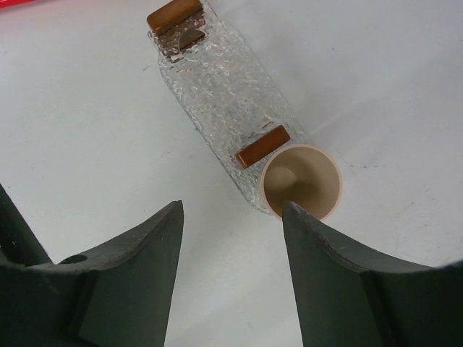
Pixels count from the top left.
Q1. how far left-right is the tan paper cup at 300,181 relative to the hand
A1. right 85 mm

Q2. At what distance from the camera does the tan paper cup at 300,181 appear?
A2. 359 mm

